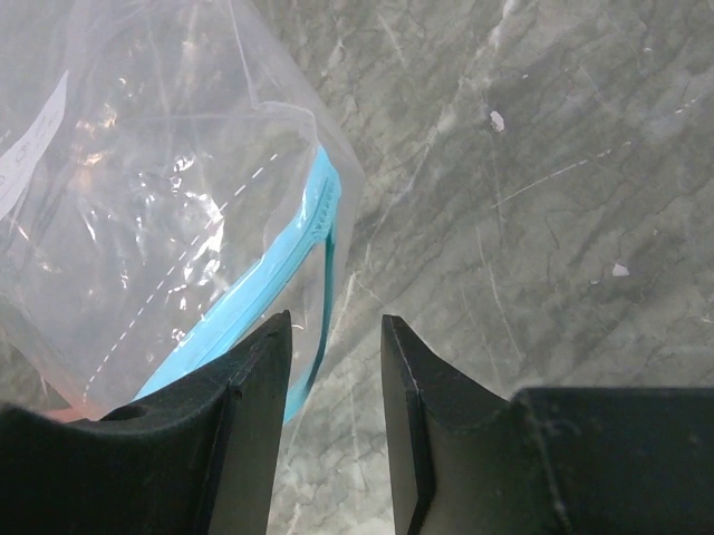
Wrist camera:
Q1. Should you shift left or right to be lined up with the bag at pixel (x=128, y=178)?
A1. Confirmed: left.

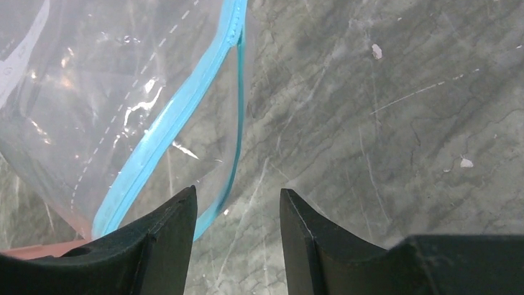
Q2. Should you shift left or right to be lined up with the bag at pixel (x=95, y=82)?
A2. Confirmed: left.

